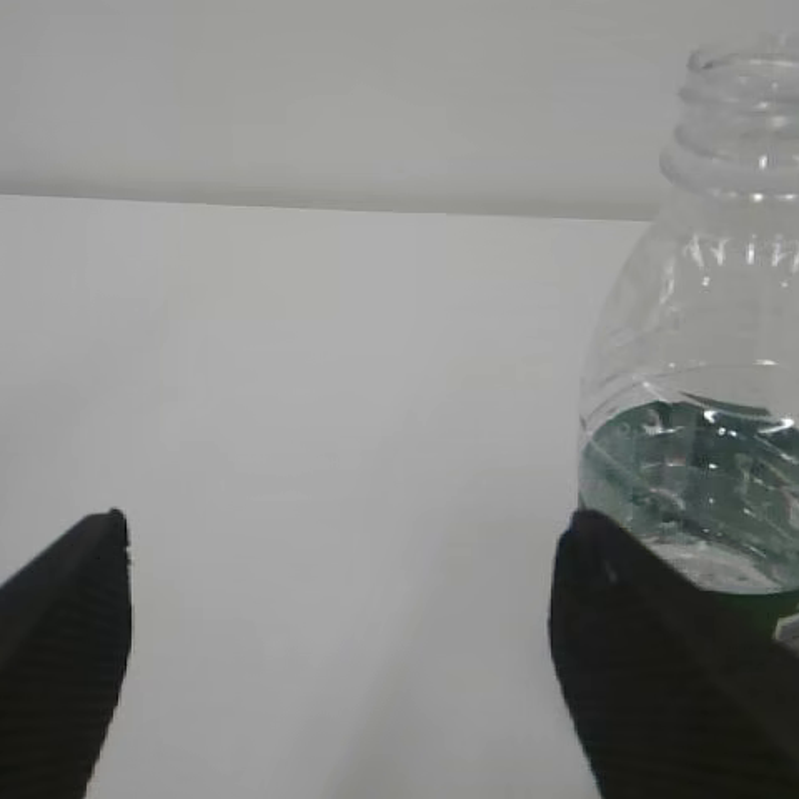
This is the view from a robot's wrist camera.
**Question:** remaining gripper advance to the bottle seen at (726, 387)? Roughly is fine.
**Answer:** 4 centimetres

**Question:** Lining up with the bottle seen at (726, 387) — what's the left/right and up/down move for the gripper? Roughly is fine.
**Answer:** right: 8 centimetres, up: 0 centimetres

